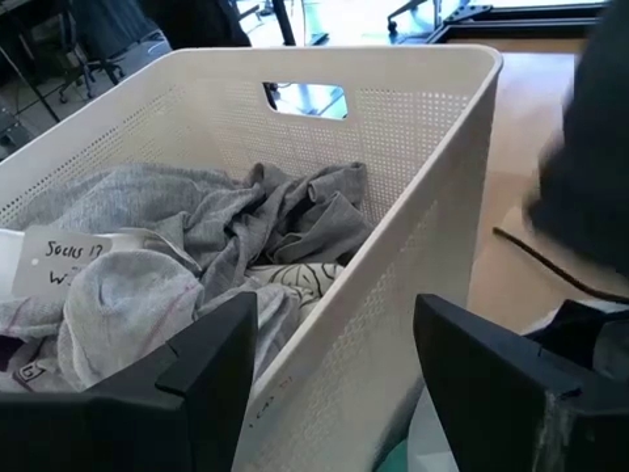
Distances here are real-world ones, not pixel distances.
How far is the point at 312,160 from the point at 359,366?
0.206 metres

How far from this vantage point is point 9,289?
0.667ft

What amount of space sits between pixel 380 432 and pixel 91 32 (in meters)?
4.410

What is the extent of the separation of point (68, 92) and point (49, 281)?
427.6cm

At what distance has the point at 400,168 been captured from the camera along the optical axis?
0.302 meters

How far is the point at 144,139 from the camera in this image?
0.369 m

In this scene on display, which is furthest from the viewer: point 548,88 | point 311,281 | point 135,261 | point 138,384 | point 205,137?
point 548,88

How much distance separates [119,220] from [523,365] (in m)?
0.259

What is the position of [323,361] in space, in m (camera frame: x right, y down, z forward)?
(0.003, 0.043, 0.147)

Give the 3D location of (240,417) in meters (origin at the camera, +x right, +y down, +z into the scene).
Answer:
(-0.016, 0.039, 0.090)

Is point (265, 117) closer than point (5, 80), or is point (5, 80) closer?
point (265, 117)

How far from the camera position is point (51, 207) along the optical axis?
28.5cm

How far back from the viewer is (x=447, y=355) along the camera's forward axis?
8.5cm

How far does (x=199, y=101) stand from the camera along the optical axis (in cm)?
38.1

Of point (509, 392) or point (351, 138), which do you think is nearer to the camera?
point (509, 392)

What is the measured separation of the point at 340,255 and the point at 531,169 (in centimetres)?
28.2

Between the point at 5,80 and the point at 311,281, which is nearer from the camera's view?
the point at 311,281

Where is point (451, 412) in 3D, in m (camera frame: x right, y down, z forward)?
(0.027, 0.035, 0.085)

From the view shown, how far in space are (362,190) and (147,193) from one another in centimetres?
15.9

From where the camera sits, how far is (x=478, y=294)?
14.79 inches

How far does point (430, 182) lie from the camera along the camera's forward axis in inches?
6.93

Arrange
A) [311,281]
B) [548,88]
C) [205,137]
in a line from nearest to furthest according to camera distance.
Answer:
[311,281]
[205,137]
[548,88]

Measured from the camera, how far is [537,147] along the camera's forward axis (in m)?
0.495
